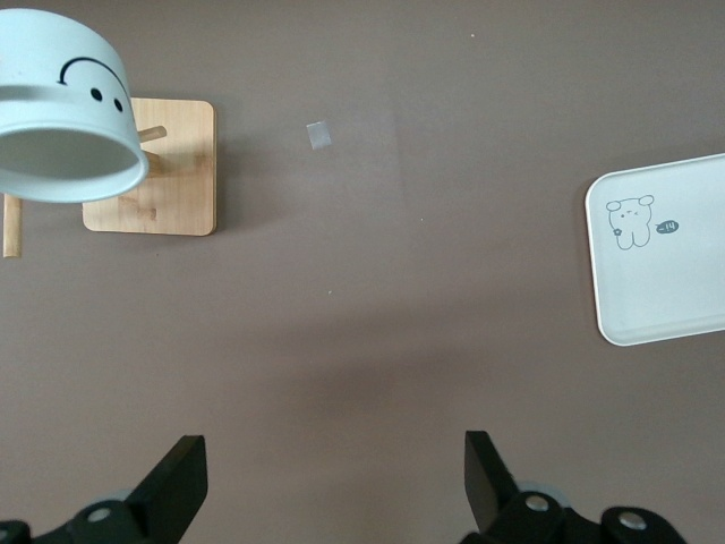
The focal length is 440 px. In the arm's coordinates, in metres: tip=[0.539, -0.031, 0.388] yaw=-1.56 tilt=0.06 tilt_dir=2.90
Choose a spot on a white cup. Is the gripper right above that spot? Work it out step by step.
White cup: pixel (71, 96)
Spot straight below the gripper: (362, 281)
Offset right in the image ≈ -0.160 m
Offset up in the image ≈ 0.156 m
Image right, in the arm's axes = (cos(yaw), sin(yaw)) = (cos(-1.56), sin(-1.56)) = (0.011, -1.000)
Image up, in the arm's axes = (-sin(yaw), cos(yaw)) = (1.000, 0.011)
Move = offset right * image right + offset up * image up = -0.160 * (0.011, -1.000) + 0.156 * (1.000, 0.011) = (0.154, 0.162) m
Target = tip + move = (0.539, -0.031) + (0.154, 0.162) = (0.693, 0.131) m
Distance to move = sqrt(0.154^2 + 0.162^2) = 0.224 m
Lined up (within 0.02 m)? 0.224 >= 0.02, so no
